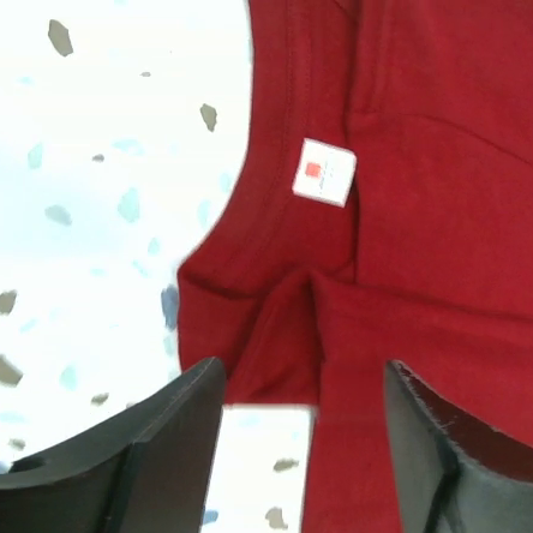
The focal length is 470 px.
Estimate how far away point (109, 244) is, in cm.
21.5
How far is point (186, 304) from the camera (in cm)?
22.6
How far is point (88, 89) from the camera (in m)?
0.20
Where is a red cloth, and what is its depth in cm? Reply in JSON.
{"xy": [514, 246], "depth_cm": 25.6}
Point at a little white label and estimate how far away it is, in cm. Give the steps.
Location: (327, 167)
Edges: (299, 165), (352, 179)
Size in pixels = √((352 − 299)² + (179 − 165)²) = 55 px
Real size ≈ 2.7 cm
Depth = focal length × real size ÷ size in pixels = 470 × 2.7 ÷ 55 = 23.1 cm
